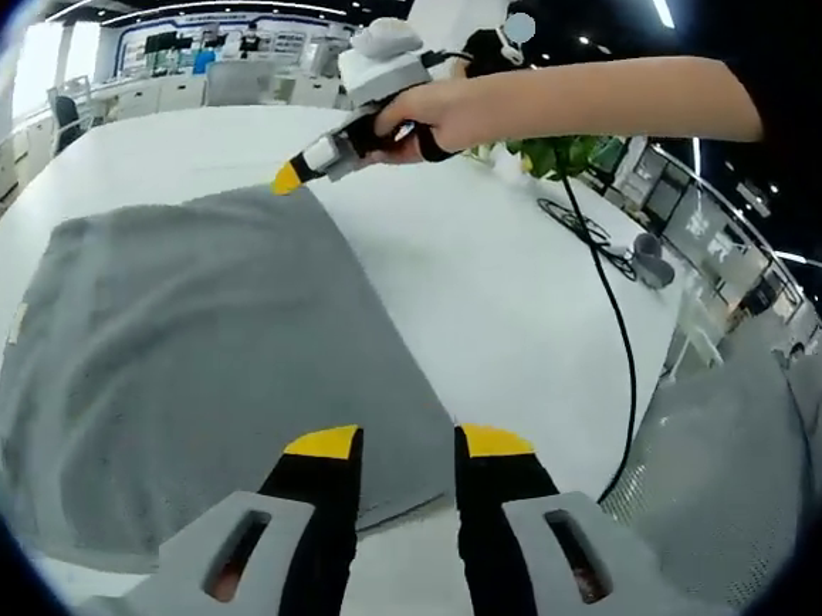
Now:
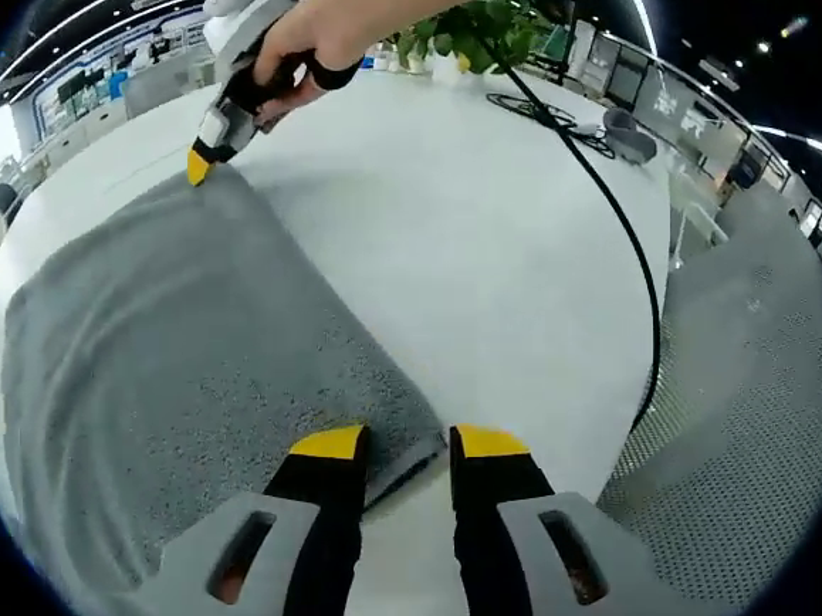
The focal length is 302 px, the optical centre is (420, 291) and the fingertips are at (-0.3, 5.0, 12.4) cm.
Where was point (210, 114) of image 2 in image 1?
[325, 140]
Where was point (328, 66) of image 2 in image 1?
[442, 145]
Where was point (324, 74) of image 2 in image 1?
[432, 148]
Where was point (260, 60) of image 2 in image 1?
[385, 114]
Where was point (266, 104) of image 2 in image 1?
[375, 152]
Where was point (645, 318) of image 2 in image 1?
[623, 421]
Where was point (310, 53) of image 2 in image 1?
[429, 126]
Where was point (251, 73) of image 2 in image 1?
[374, 121]
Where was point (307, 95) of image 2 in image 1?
[407, 156]
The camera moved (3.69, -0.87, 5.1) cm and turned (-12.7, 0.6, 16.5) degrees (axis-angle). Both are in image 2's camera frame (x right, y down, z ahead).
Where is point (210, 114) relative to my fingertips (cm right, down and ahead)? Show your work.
In image 1: (325, 140)
Lens distortion: too large to triangulate
Estimated depth ≈ 15.6 cm
Right of the camera ≈ -15.8 cm
Down from the camera ≈ -13.4 cm
From the fingertips = (right, down, depth) − fingertips = (-15.8, -13.4, 15.6) − (-0.3, 5.0, 12.4) = (-15.5, -18.4, 3.2) cm
Between the fingers? no
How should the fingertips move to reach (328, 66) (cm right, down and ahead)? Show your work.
In image 1: (442, 145)
Lens distortion: too large to triangulate
Estimated depth ≈ 14.9 cm
Right of the camera ≈ -6.0 cm
Down from the camera ≈ -14.7 cm
From the fingertips = (right, down, depth) − fingertips = (-6.0, -14.7, 14.9) − (-0.3, 5.0, 12.4) = (-5.7, -19.7, 2.5) cm
Between the fingers? no
